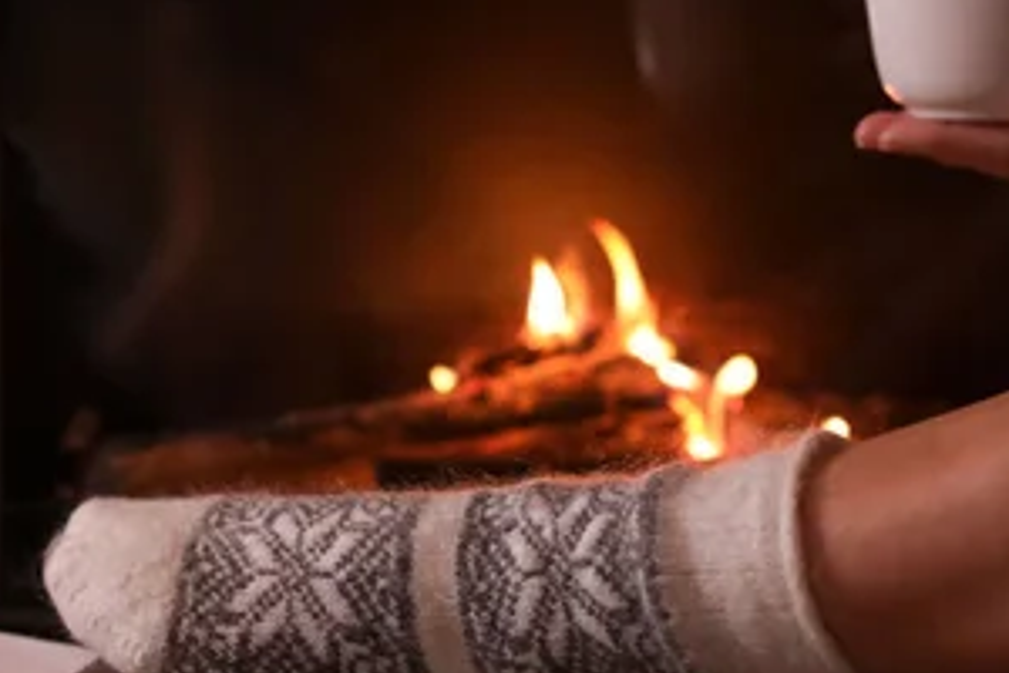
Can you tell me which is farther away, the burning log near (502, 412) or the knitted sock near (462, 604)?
burning log
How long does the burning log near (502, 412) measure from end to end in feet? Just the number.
1.1
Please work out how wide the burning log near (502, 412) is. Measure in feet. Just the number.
0.3
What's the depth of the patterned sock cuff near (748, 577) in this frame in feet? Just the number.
4.3
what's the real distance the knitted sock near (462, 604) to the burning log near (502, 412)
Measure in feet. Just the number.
1.0
